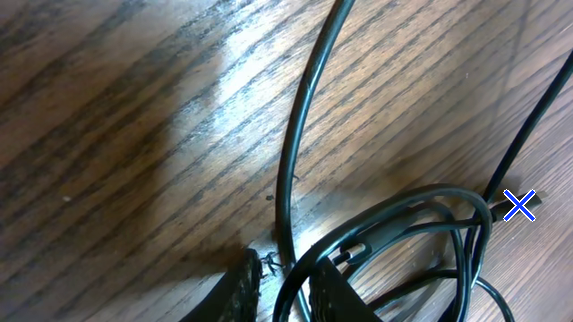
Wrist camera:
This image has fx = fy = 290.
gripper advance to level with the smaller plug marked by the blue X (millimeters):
61
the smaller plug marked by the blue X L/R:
right
